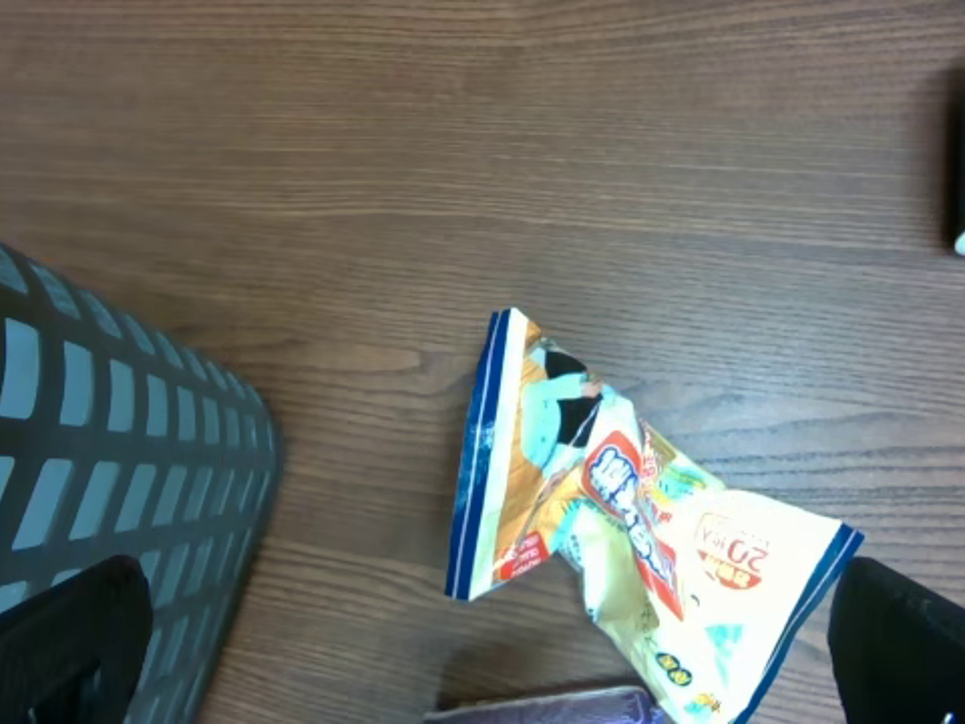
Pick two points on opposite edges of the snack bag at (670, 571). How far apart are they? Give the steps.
True size ≈ 18.1 cm
Opposite edges: (464, 440), (787, 645)
Size in pixels = sqrt((787 - 464)^2 + (645 - 440)^2) = 383 px
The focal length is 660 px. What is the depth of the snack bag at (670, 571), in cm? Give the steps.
Depth = focal length * true size / size in pixels = 660 * 18.1 / 383 = 31.2 cm
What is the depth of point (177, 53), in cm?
46.8
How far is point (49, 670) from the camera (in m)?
0.068
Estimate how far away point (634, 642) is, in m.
0.302
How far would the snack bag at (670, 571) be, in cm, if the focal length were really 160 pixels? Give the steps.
Depth = focal length * true size / size in pixels = 160 * 18.1 / 383 = 7.6 cm
